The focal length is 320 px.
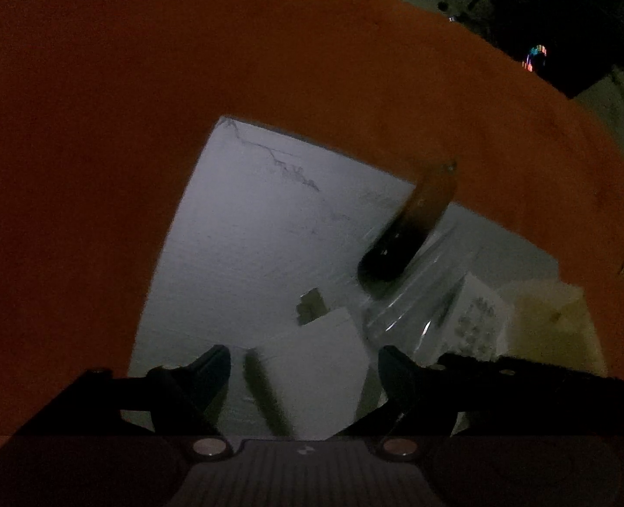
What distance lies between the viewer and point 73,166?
0.195m

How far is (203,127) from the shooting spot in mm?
232

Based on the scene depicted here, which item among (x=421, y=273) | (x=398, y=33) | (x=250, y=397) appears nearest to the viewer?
(x=250, y=397)

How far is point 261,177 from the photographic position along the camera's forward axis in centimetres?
20.5

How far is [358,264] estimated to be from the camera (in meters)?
0.207

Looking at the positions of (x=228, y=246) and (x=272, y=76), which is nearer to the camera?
(x=228, y=246)

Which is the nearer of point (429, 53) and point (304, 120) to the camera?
point (304, 120)

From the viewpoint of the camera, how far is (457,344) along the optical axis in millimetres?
206

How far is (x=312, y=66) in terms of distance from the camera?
0.920ft

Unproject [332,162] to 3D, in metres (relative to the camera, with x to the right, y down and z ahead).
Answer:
(0.014, -0.064, 0.223)

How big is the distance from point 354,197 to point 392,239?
42 millimetres

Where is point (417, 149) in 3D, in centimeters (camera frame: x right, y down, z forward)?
(9.9, -9.9, 28.4)

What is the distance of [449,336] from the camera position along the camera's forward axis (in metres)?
0.207

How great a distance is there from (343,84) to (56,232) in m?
0.279

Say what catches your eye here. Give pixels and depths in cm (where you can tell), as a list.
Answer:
- white sheet [256,235]: 19.4 cm
- coloured light [534,53]
- white box [316,364]

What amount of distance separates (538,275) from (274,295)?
251 millimetres

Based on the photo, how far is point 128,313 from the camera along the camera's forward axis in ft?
0.603

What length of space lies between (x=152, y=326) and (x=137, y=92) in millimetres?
200
